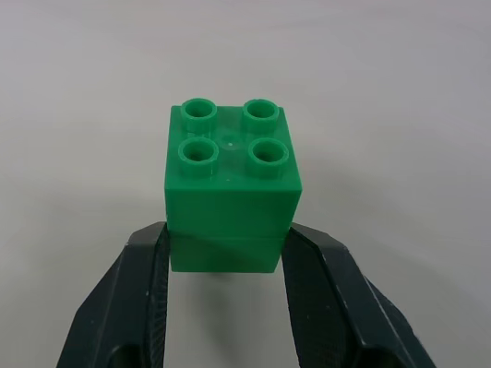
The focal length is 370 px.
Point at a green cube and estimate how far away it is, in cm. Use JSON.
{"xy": [233, 188], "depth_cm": 8.4}
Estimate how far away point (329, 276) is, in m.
0.068
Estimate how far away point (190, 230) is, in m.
0.095
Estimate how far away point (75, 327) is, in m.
0.063
